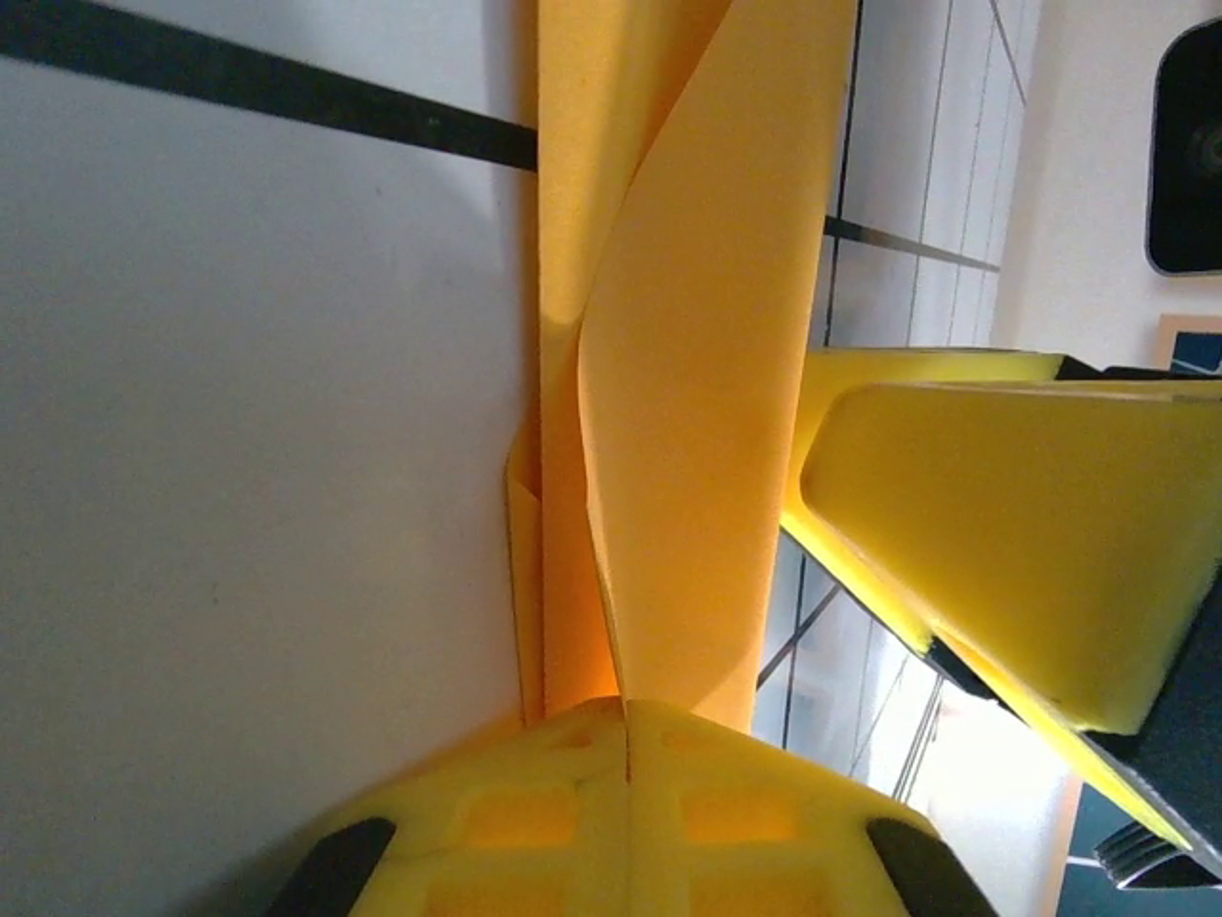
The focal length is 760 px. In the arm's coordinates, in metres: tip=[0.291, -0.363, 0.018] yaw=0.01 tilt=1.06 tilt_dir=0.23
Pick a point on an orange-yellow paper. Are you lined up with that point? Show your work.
Orange-yellow paper: pixel (690, 113)
Going straight down, the gripper lands at: (558, 716)
Offset right in the image ≈ 0.018 m
Offset up in the image ≈ 0.074 m
Image right, in the arm's axes = (cos(yaw), sin(yaw)) = (cos(0.01), sin(0.01)) = (1.000, 0.010)
Image up, in the arm's axes = (-sin(yaw), cos(yaw)) = (-0.010, 1.000)
Move = offset right * image right + offset up * image up = 0.018 * (1.000, 0.010) + 0.074 * (-0.010, 1.000) = (0.017, 0.074) m
Target = tip + move = (0.291, -0.363) + (0.017, 0.074) = (0.308, -0.289) m
Length of the move = sqrt(0.017^2 + 0.074^2) = 0.076 m
Lined up (within 0.02 m)? 0.076 >= 0.02, so no
